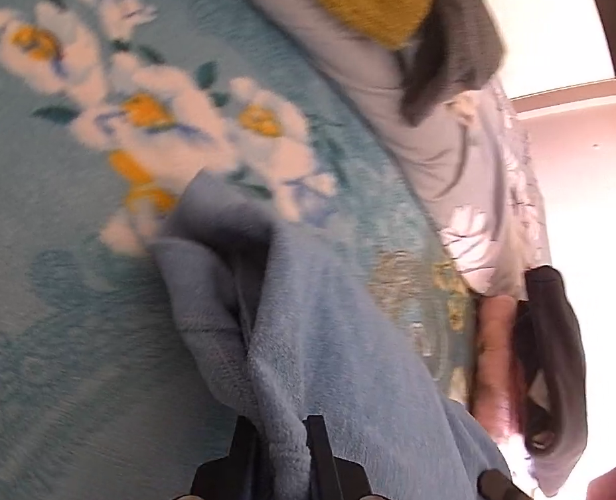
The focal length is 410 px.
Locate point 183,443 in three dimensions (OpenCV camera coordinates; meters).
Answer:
(-0.047, 0.073, 0.136)

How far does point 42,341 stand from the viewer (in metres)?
0.11

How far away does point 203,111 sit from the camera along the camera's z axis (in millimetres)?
187

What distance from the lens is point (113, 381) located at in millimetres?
123

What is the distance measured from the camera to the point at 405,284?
12.09 inches

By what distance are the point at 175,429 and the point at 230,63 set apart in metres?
0.19

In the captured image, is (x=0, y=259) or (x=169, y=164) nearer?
(x=0, y=259)

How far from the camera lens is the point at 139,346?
0.441 feet

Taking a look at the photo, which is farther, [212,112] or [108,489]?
[212,112]

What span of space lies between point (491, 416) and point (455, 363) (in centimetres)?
6.7

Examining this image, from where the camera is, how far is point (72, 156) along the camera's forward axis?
13.0 cm

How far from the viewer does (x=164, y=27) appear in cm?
17.8

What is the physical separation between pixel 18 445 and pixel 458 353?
0.37 metres

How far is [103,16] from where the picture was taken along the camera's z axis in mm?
150

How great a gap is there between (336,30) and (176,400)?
24.2 cm

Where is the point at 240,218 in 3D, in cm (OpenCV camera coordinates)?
(-2.5, -1.2, 14.9)

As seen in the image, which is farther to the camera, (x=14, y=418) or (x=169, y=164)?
(x=169, y=164)

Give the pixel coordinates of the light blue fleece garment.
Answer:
(302, 331)
